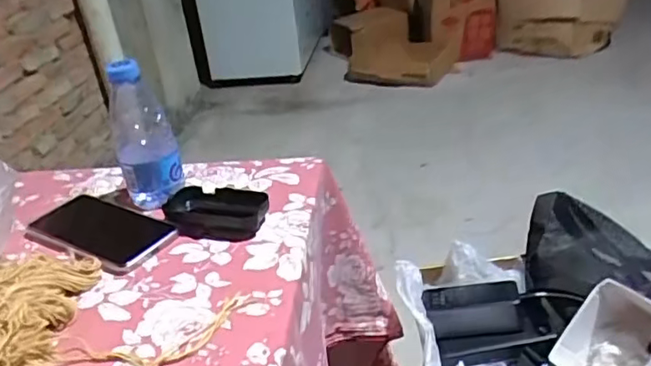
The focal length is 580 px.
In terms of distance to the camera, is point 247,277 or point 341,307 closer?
point 247,277

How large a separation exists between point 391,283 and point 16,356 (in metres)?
1.566

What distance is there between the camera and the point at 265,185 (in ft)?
2.226

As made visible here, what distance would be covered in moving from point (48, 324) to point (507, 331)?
0.555m

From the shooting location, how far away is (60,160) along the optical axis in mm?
2336

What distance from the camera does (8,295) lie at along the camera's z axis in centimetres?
49.2

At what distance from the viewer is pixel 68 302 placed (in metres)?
0.506

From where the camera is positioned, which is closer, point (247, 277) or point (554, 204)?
point (247, 277)

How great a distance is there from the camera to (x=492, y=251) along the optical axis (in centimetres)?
190.9

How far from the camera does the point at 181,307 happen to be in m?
0.500

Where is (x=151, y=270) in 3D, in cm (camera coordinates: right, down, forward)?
(-16.8, 8.4, 55.7)

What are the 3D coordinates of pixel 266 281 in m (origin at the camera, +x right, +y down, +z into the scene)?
(-0.053, 0.089, 0.521)

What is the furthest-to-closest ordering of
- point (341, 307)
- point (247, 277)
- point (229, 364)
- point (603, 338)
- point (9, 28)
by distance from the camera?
point (9, 28)
point (341, 307)
point (603, 338)
point (247, 277)
point (229, 364)

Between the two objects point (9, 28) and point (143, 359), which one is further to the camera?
point (9, 28)

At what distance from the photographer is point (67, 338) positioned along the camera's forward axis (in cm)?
47.4

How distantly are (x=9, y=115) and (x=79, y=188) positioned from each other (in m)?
1.564

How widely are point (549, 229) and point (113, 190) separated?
1.963 feet

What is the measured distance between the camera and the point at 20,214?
2.276 feet

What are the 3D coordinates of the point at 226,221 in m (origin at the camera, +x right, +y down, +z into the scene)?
(-0.103, 0.040, 0.599)

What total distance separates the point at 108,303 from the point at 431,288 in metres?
0.463

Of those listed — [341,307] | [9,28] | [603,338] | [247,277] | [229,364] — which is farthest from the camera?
[9,28]

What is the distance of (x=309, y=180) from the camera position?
0.700 m

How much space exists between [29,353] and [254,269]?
0.194m
